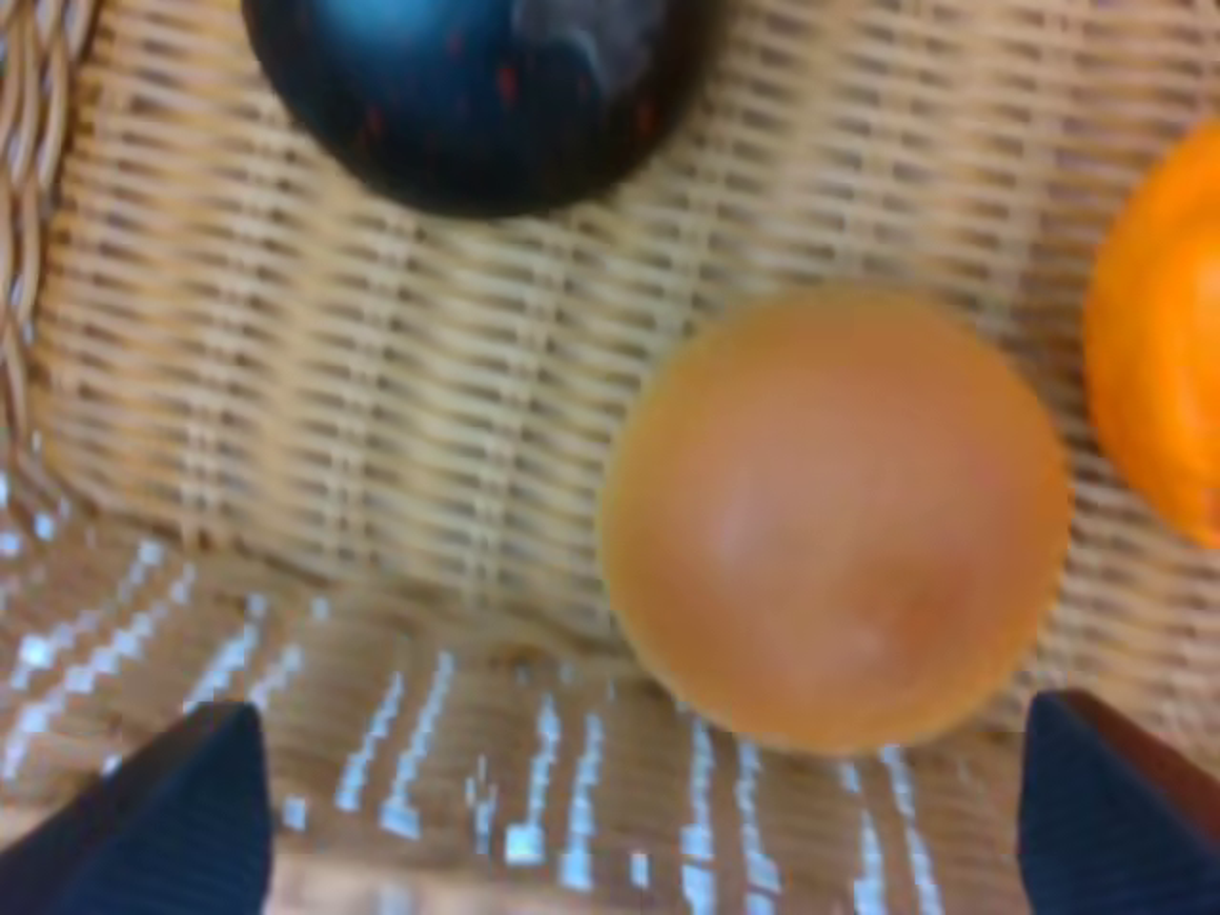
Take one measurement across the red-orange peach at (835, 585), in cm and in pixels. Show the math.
True size: about 6.5 cm
Edge pixels: (835, 288), (835, 753)
Size in the image = 753 - 288 = 465 px
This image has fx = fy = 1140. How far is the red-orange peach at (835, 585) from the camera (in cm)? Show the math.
Depth = focal length * true size / size in the image = 1140 * 6.5 / 465 = 15.9 cm
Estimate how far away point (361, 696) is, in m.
0.18
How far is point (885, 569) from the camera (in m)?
0.15
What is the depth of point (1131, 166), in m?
0.19
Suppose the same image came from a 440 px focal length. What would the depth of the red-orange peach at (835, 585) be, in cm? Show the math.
Depth = focal length * true size / size in the image = 440 * 6.5 / 465 = 6.2 cm
